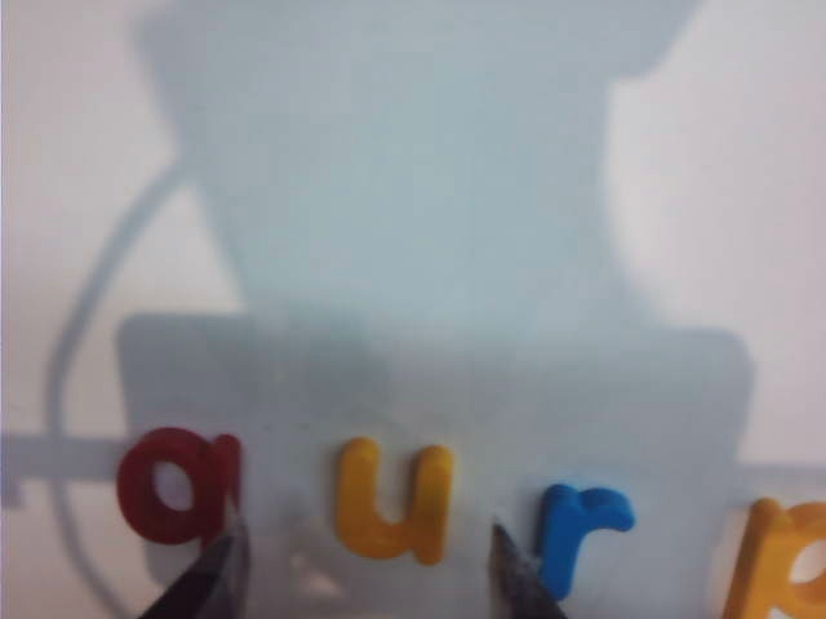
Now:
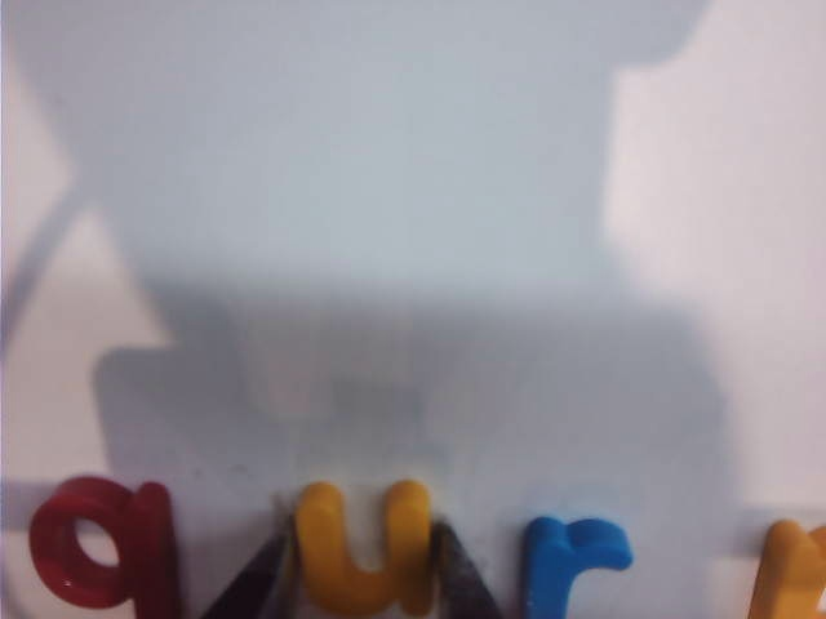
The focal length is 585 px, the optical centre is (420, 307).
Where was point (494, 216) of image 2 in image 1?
[535, 223]
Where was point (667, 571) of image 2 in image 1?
[663, 538]
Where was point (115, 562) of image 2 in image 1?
[187, 504]
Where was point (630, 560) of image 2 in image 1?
[633, 524]
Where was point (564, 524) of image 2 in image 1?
[577, 490]
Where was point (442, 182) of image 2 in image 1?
[493, 193]
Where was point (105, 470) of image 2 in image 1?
[187, 422]
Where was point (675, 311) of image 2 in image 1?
[680, 311]
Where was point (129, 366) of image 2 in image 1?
[219, 333]
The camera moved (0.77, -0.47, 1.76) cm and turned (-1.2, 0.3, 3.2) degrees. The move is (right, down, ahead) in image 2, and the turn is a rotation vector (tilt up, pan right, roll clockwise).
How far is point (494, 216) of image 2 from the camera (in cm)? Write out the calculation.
Same point in image 1: (535, 223)
Lens distortion: small
Without the rotation = (535, 223) rotated by (1.2, -0.3, -3.2) degrees = (527, 204)
Parallax in x = 527 − 494 = 33 px
Pixels from centre = 527 − 420 = 107 px
Depth = (focal length × move right − pixels from centre × move ahead) / parallax = (585 × 0.77 − 107 × 1.76) / 33 = (450.45 − 188.32) / 33 = 262.13 / 33 = 7.9 cm
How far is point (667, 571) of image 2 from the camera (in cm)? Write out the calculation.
Same point in image 1: (663, 538)
Lens distortion: small
Without the rotation = (663, 538) rotated by (1.2, -0.3, -3.2) degrees = (670, 510)
Parallax in y = 510 − 571 = -61 px
Pixels from centre = 510 − 307 = 203 px
Depth = (focal length × move down − pixels from centre × move ahead) / parallax = (585 × (-0.47) − 203 × 1.76) / (-61) = (-274.95 − 357.28) / (-61) = -632.23 / (-61) = 10.4 cm
